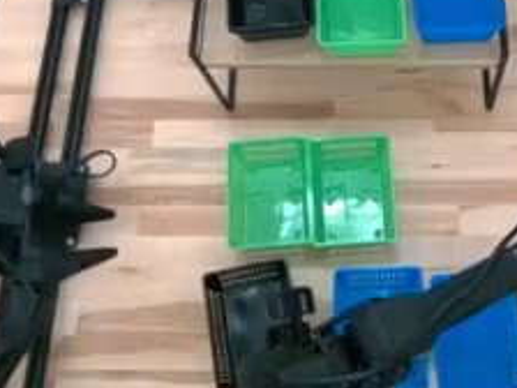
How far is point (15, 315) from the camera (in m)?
0.599
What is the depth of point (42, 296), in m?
0.654
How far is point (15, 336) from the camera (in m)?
0.609
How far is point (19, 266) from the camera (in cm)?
62.9
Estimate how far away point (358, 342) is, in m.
0.700
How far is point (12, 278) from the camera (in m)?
0.640
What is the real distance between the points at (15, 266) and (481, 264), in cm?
42.3
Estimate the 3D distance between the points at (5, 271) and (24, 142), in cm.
11.9
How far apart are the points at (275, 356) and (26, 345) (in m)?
0.258
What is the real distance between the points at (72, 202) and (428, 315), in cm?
35.2
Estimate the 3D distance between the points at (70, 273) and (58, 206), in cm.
6.2
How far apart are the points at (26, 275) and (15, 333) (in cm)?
4.8
